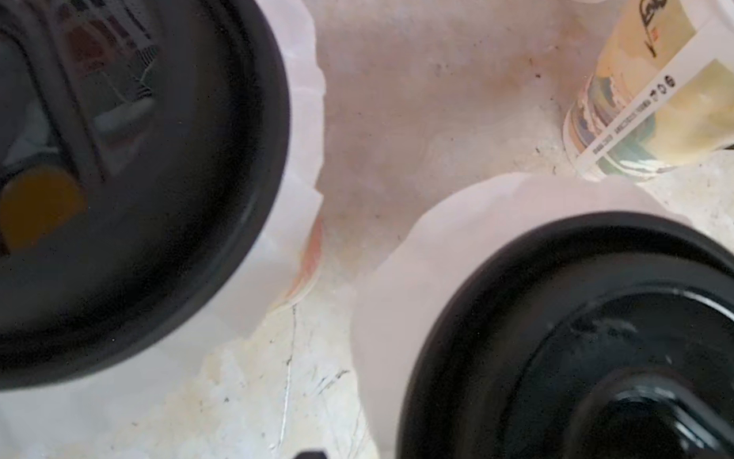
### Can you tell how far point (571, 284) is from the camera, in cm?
9.2 cm.

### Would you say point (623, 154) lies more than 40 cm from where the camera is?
Nope.

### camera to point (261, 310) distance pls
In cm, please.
11.9 cm.

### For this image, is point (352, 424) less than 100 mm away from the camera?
Nope.

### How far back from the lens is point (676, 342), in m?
0.089 m.

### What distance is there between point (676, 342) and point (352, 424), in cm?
20.4 cm.

